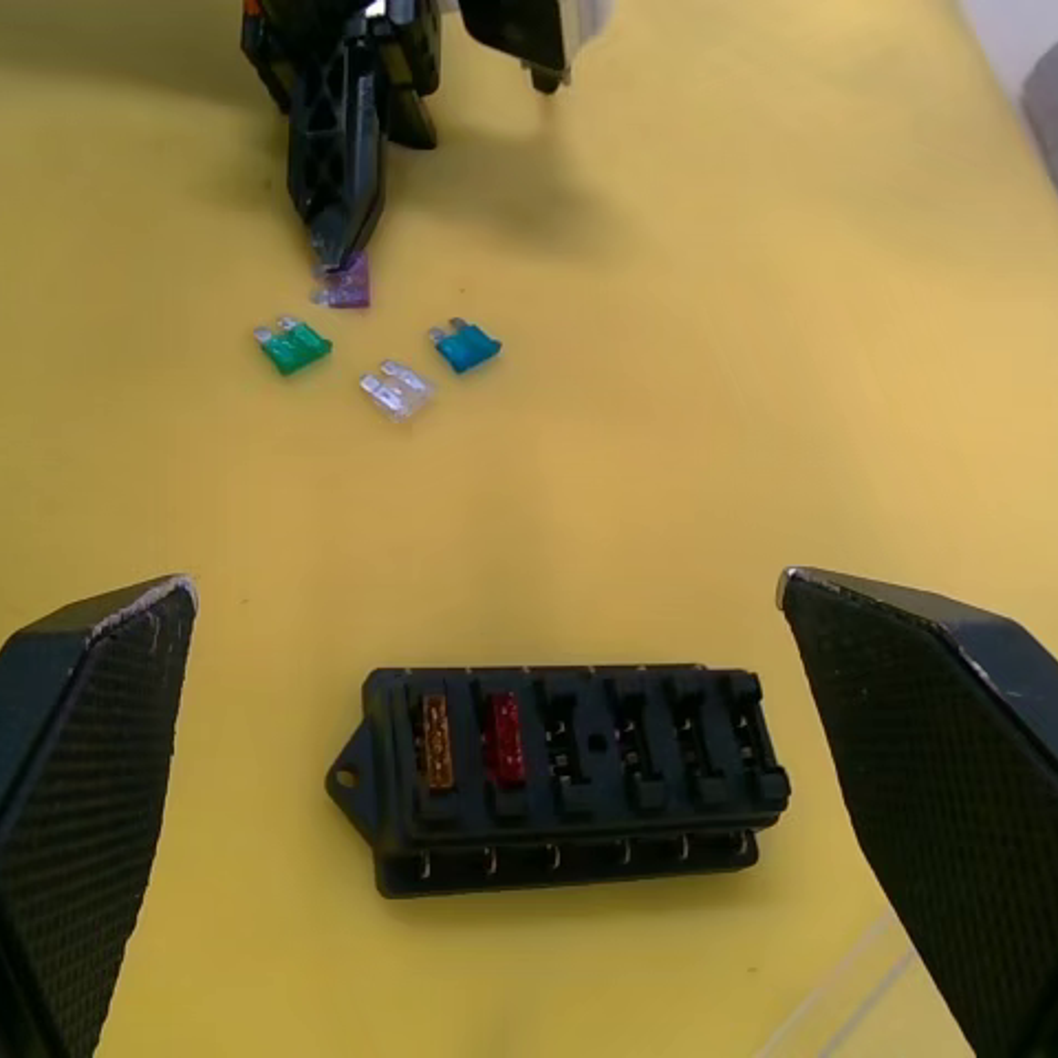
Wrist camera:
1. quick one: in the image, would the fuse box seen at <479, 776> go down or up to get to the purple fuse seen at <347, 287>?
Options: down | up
up
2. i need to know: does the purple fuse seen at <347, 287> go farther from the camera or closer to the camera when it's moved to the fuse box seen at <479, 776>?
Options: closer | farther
closer
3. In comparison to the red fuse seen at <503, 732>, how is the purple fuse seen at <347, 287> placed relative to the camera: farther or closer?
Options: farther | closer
farther
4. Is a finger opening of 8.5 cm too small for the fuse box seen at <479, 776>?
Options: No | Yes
No
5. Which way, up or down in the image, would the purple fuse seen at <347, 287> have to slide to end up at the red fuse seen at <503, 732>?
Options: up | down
down
